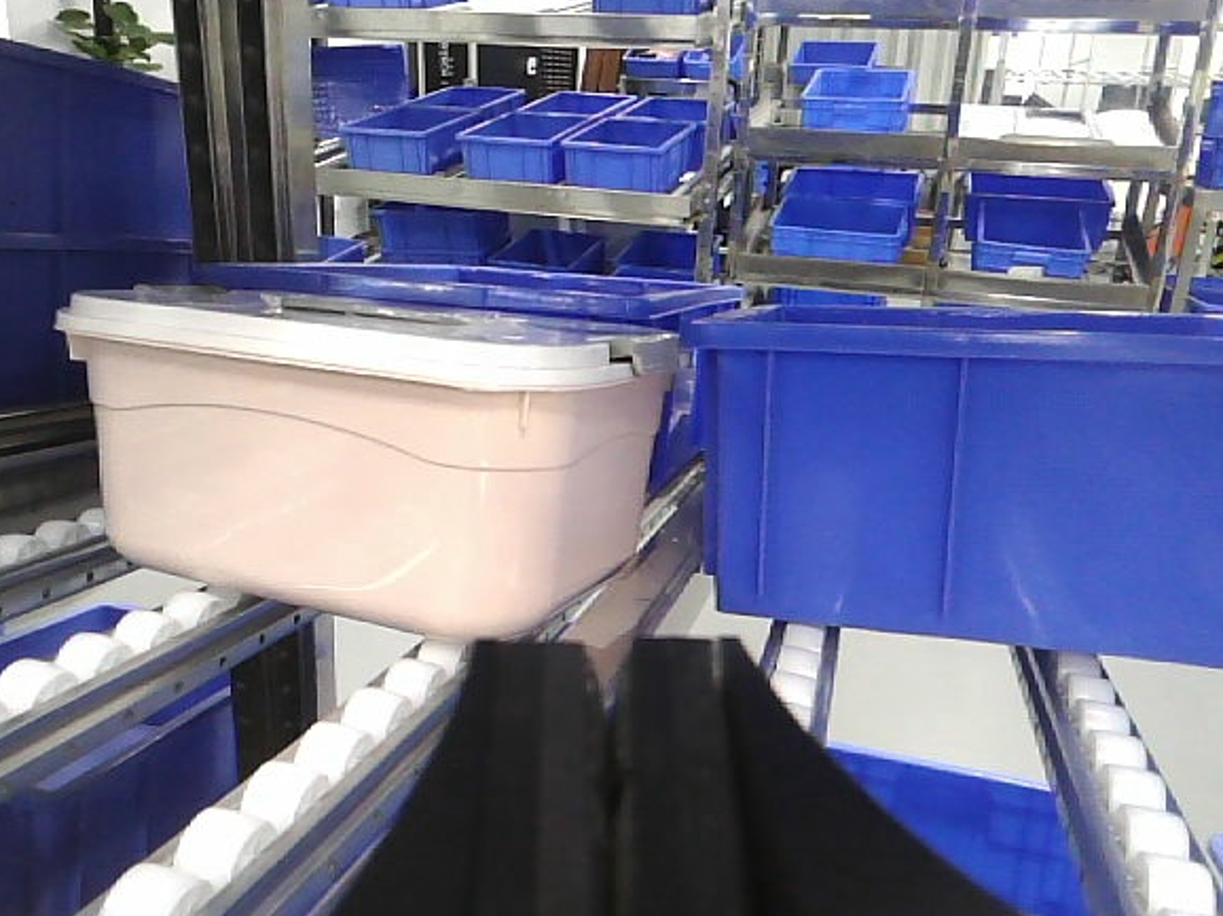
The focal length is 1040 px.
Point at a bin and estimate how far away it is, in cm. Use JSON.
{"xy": [356, 462], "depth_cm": 50.6}
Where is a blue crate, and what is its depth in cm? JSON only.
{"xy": [980, 483], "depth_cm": 55.8}
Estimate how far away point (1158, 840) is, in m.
0.404
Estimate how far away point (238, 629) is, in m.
0.578
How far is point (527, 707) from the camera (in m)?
0.099
